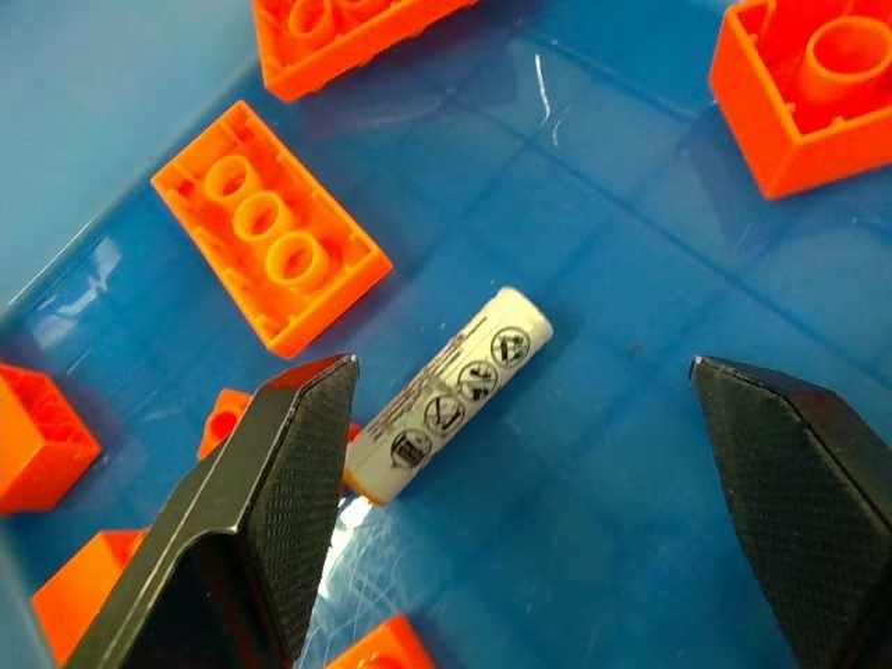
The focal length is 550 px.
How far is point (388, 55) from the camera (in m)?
0.150
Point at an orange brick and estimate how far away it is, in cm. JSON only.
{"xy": [289, 254], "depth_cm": 13.0}
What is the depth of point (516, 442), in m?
0.110
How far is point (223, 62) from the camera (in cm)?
16.1
